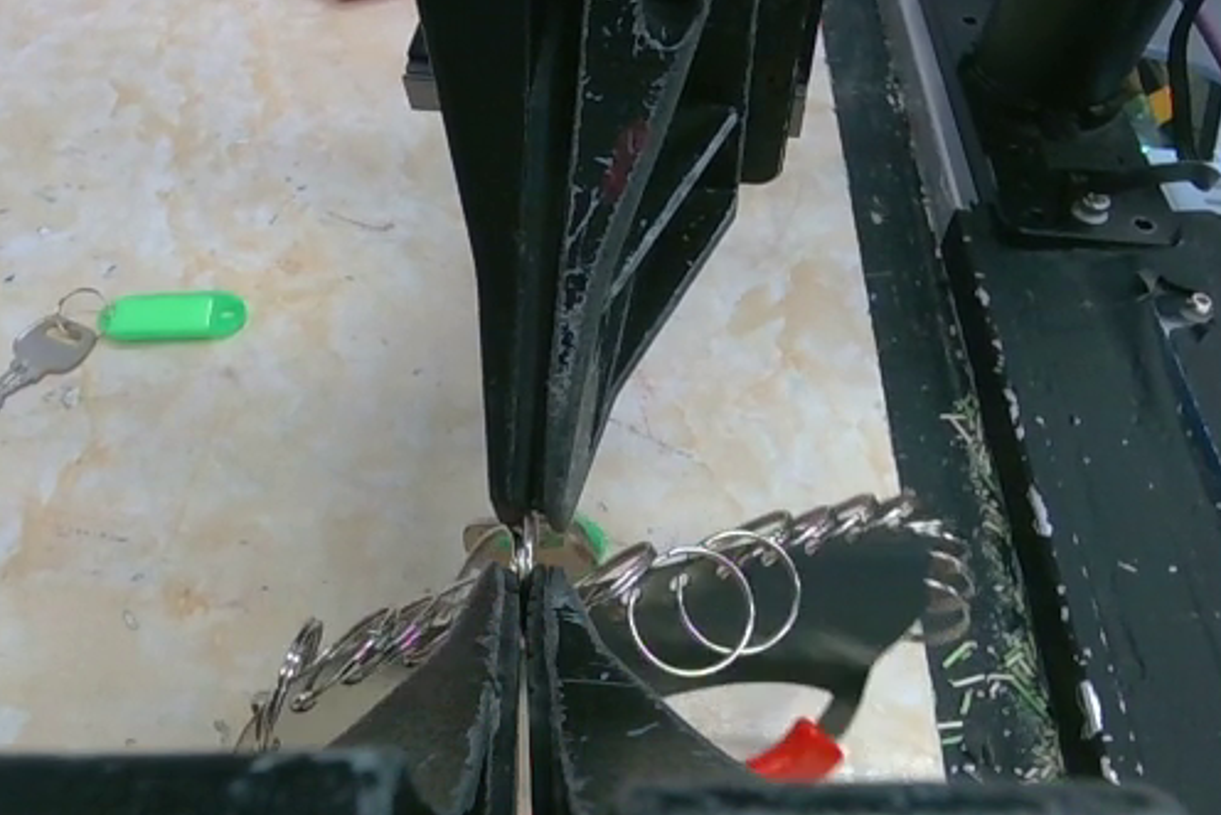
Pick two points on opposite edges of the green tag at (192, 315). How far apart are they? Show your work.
Physical size ≈ 4.9 cm
Edge pixels: (99, 320), (246, 313)
Apparent size = √((246 - 99)² + (320 - 313)²) = 147 px
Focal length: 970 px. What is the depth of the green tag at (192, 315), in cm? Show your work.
Depth = focal length · physical size / apparent size = 970 · 4.9 / 147 = 32.3 cm
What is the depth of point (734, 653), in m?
0.18
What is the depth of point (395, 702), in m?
0.09
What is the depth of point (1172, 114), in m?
0.42
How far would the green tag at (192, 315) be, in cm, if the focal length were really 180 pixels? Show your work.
Depth = focal length · physical size / apparent size = 180 · 4.9 / 147 = 6.0 cm
